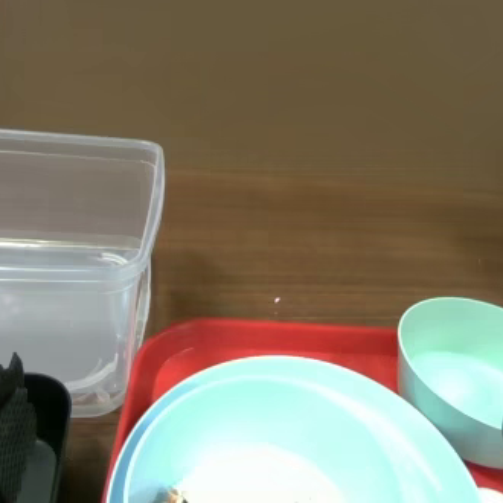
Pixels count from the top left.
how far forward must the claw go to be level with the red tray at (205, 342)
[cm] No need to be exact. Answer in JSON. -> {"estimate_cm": 21}
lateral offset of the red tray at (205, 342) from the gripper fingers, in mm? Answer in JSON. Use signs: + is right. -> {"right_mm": -45}
